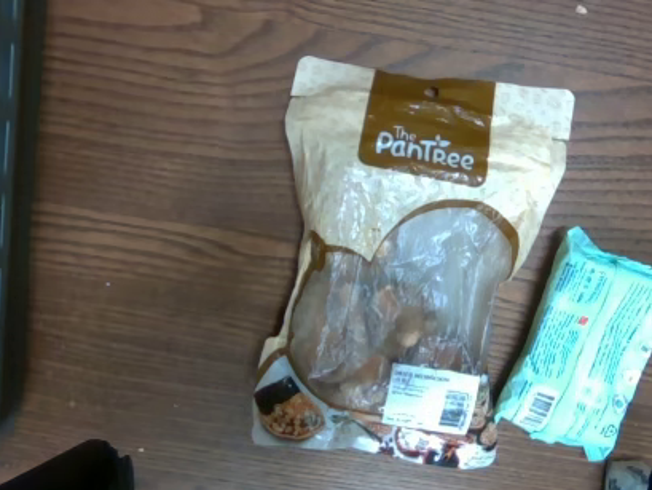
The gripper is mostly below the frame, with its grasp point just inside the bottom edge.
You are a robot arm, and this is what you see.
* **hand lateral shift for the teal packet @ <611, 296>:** Right: 0.134 m.
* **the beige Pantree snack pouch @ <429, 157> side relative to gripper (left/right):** Right.
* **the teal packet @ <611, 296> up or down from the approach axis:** Down.
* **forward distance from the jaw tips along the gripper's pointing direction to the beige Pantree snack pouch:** 0.212 m.
